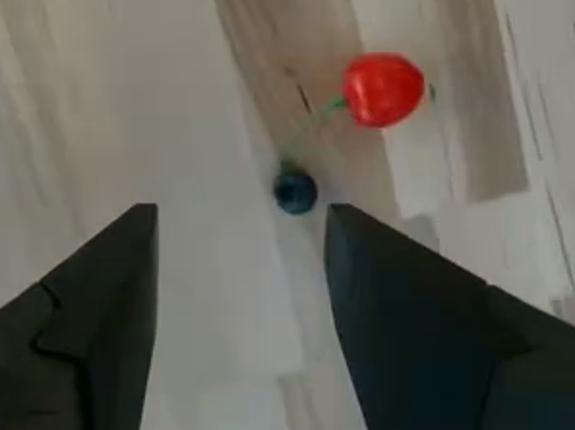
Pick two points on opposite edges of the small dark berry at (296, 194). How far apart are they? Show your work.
Actual size ~ 1.7 cm
Edge pixels: (296, 163), (296, 214)
Size in pixels = 214 - 163 = 51 px
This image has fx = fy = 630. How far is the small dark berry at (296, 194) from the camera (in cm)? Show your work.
Depth = focal length * actual size / size in pixels = 630 * 1.7 / 51 = 21.0 cm
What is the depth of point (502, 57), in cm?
20.5
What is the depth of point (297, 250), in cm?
22.1
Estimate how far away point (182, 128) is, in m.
0.217
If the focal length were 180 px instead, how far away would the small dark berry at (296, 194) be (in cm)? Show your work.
Depth = focal length * actual size / size in pixels = 180 * 1.7 / 51 = 6.0 cm
